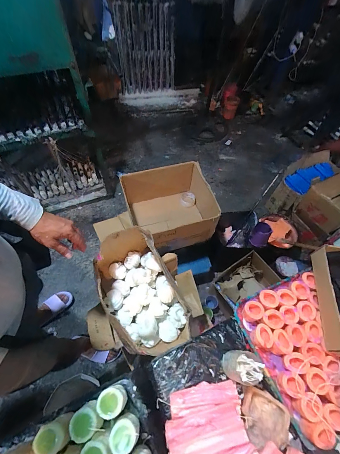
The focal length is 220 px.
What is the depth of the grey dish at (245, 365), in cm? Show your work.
Opposite edges: (222, 367), (265, 367)
Real size: about 10.2 cm
Size in pixels = 265 - 222 = 43 px
Depth = focal length * real size / size in pixels = 220 * 10.2 / 43 = 52.2 cm
